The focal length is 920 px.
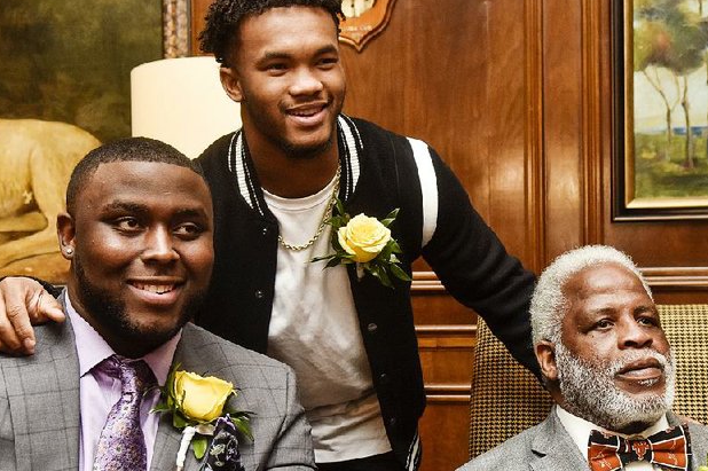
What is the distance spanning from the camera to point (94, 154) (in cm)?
200

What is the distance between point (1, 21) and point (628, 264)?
3.14 meters

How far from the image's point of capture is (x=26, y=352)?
6.25 feet

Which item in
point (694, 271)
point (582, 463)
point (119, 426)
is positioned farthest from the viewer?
point (694, 271)

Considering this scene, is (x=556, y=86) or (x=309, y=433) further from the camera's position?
(x=556, y=86)

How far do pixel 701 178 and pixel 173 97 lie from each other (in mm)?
2145

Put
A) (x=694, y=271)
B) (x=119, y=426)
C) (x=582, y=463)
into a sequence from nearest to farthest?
(x=119, y=426), (x=582, y=463), (x=694, y=271)

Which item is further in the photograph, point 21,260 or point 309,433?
point 21,260

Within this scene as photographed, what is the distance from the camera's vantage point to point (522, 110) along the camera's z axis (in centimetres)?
393

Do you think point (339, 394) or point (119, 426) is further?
point (339, 394)

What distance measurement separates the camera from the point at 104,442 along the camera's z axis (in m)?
1.88

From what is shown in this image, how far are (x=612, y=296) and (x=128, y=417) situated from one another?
4.33 feet

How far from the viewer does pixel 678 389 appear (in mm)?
2745

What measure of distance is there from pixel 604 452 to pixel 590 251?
0.59 meters

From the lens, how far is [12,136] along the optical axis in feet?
14.1

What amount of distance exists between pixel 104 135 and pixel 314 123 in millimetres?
2178

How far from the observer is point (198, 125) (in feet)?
10.8

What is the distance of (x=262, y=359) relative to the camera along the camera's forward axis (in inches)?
87.6

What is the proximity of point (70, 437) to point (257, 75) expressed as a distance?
40.0 inches

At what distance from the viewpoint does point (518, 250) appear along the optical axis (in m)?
3.95

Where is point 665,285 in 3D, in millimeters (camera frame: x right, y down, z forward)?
(1283, 208, 3792)

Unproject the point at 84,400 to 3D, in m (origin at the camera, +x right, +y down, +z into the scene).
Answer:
(-0.57, 0.35, 1.95)

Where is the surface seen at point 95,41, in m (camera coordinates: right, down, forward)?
(-1.18, -0.88, 4.24)
